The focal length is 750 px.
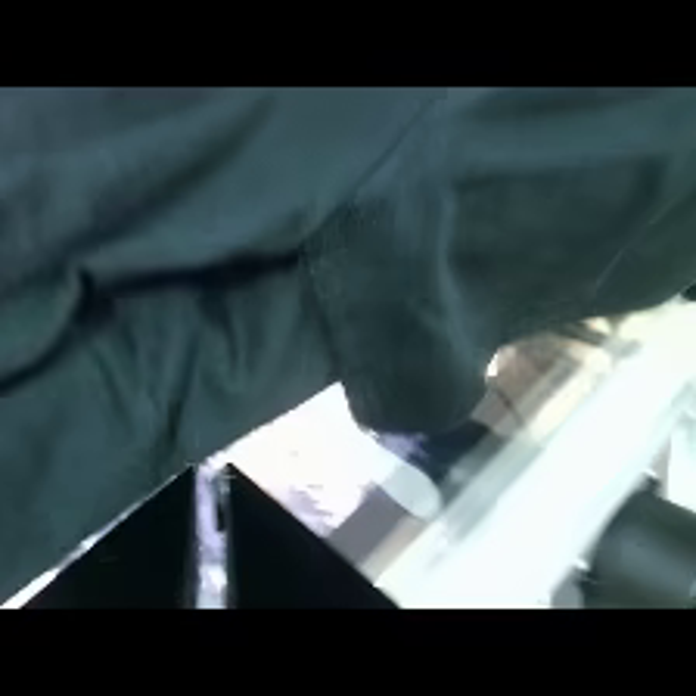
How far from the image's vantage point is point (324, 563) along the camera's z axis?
11.3 cm

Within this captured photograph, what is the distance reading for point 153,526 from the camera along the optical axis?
0.125m

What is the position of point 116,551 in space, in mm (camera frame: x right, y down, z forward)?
(-32, 30, 116)

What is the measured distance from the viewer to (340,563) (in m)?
0.112

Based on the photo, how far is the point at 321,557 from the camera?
116 mm

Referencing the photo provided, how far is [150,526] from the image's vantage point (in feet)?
0.412

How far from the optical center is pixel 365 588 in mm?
106

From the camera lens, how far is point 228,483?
14.8cm

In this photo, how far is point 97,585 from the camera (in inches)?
4.06

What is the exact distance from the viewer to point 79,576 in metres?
0.107
